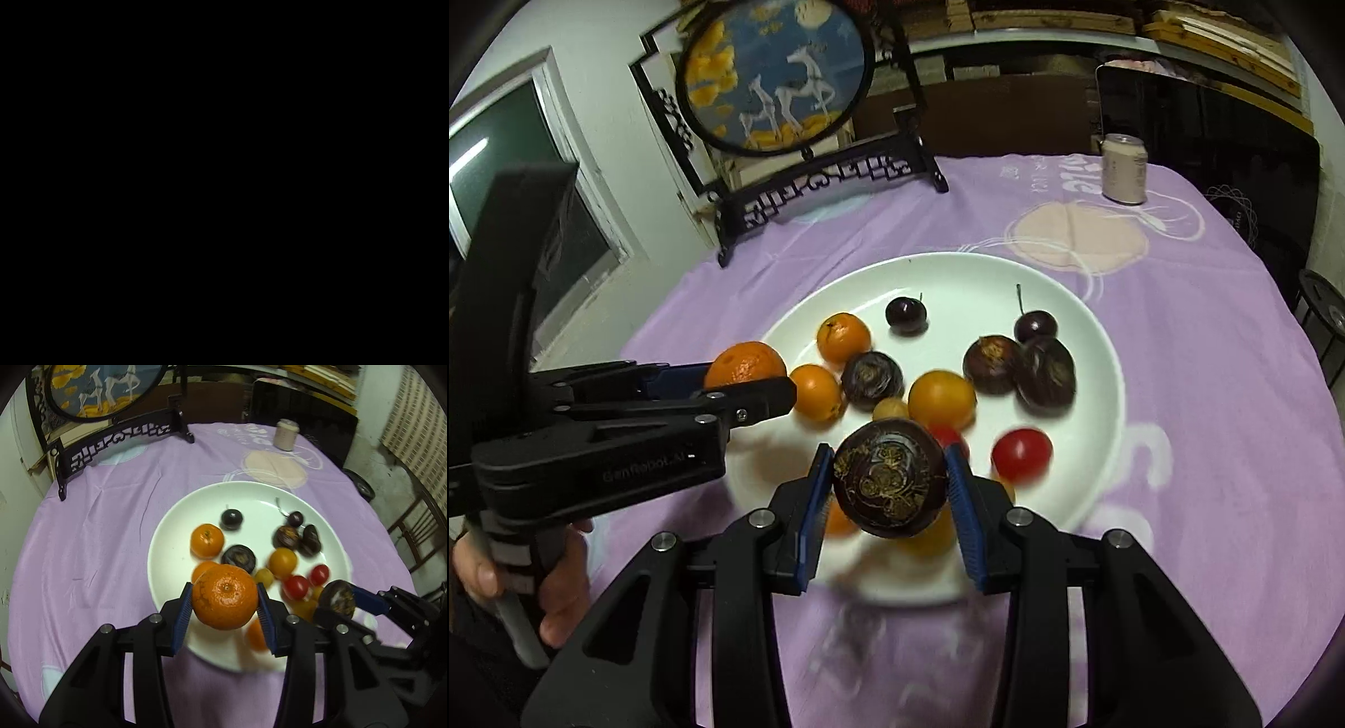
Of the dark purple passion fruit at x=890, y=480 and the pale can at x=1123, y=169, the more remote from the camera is the pale can.
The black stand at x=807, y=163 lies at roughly 0.48 meters from the camera.
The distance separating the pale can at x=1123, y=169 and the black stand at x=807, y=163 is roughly 0.47 meters.
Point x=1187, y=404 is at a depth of 0.16 meters.
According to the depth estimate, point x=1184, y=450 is 0.15 meters from the camera.
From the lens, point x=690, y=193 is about 1.17 meters away.
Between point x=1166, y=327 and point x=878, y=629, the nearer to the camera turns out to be point x=878, y=629.
